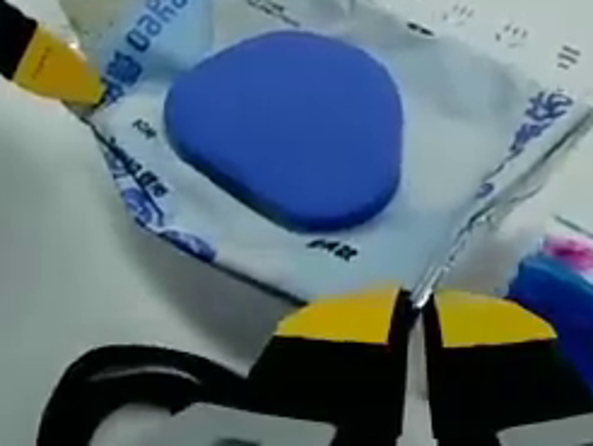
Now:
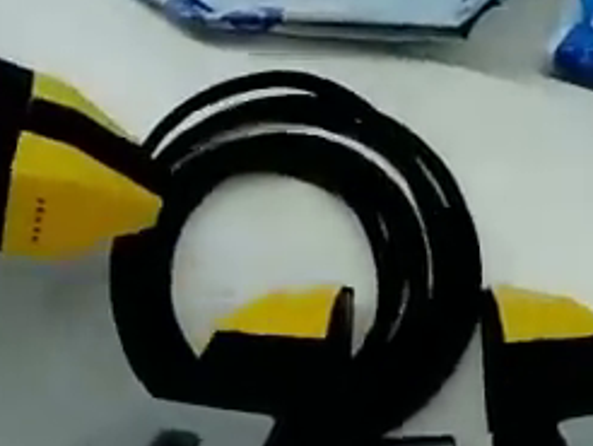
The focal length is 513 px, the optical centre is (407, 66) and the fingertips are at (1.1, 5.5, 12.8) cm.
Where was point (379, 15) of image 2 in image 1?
[313, 280]
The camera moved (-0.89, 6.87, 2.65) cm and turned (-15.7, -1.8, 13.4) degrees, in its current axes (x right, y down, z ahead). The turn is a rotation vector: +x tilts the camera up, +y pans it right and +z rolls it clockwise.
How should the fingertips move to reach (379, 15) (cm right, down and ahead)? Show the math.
In image 1: (313, 280)
Lens distortion: too large to triangulate
Depth ~ 17.7 cm
Right of the camera = (x - centre x) * depth / focal length = (379 - 407) * 17.7 / 513 = -1.0 cm
Down from the camera = (y - centre y) * depth / focal length = (15 - 66) * 17.7 / 513 = -1.8 cm
Offset = (right, down, depth) - fingertips = (-1.0, -1.8, 17.7) - (1.1, 5.5, 12.8) = (-2.1, -7.3, 4.9) cm
Is that point where the fingertips would close? no
